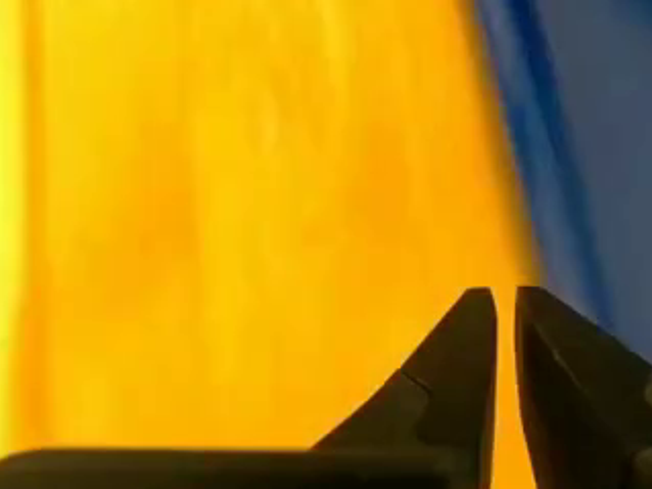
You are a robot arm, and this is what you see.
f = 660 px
3D distance between the point at (3, 320) and the point at (203, 402)	0.064 m
true distance the point at (606, 365) to the point at (193, 148)	0.160 m
the point at (264, 115) / the point at (70, 215) distance	0.064 m
